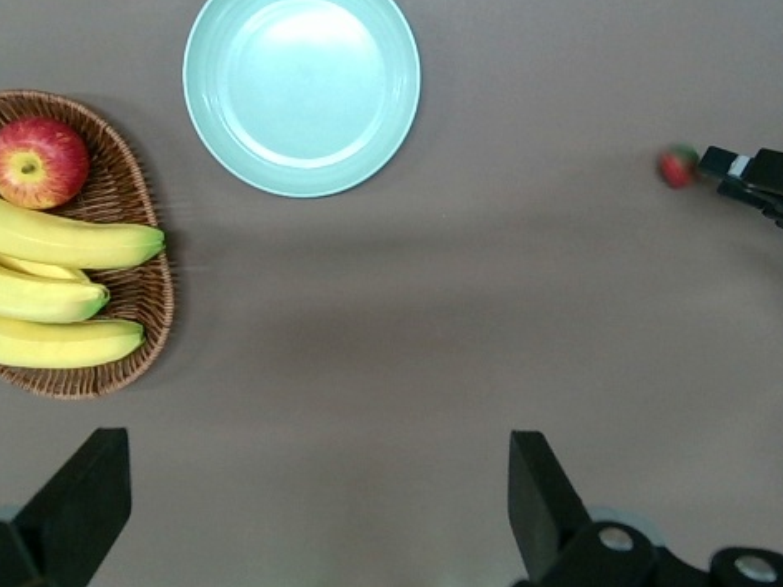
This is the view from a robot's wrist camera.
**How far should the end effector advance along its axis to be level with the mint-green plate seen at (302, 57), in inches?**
15.6 inches

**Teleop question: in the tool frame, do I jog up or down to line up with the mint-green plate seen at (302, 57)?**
up

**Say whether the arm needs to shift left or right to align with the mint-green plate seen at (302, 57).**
left

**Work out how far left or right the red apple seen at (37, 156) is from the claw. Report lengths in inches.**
left by 9.7 inches

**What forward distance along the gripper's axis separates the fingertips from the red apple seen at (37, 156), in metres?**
0.348 metres

